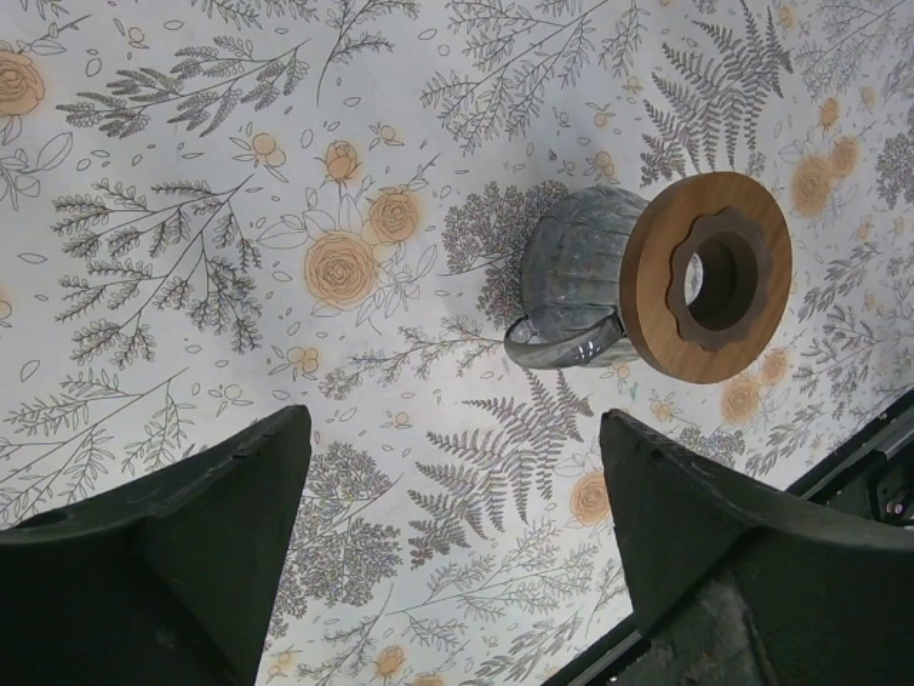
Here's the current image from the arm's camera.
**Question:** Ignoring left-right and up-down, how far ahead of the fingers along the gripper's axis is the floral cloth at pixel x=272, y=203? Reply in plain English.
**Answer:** Approximately 154 mm.

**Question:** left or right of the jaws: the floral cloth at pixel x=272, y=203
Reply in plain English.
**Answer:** Left, that's it.

